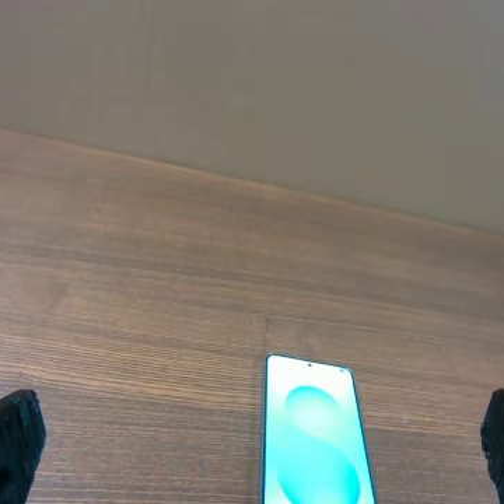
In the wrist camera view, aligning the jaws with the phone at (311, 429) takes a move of 0.03 m to the right and 0.16 m down.
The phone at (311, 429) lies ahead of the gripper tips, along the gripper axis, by 0.15 m.
